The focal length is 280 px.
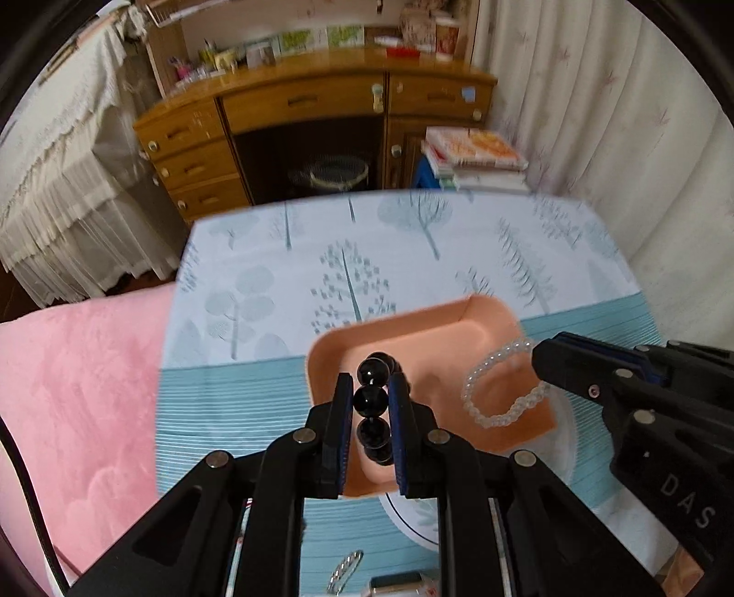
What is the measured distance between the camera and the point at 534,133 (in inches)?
22.93

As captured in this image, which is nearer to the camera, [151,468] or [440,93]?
[151,468]

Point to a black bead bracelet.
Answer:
[372, 402]

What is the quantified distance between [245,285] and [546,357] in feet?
0.942

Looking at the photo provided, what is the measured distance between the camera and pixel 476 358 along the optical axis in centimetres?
24.6

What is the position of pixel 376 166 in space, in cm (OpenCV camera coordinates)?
(4.2, -57.9, 102.1)

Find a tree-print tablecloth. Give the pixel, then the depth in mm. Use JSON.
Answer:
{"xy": [367, 257], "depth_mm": 306}

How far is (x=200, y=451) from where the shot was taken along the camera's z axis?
20.8 cm

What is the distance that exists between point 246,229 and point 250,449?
262 millimetres

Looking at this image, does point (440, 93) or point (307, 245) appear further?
point (440, 93)

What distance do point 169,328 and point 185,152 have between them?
79.2 cm

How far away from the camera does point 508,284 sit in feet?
0.948

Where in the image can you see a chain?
(344, 570)

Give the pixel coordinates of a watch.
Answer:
(399, 583)

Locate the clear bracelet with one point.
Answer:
(500, 386)

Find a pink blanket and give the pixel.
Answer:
(78,404)

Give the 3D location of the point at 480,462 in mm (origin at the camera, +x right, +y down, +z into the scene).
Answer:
(34, 45, 71)

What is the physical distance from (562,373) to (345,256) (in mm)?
253

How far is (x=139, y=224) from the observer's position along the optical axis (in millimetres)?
795

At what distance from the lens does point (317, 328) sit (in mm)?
267

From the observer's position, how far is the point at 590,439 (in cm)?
20.1

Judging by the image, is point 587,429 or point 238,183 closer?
point 587,429

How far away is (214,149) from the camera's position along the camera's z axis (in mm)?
718
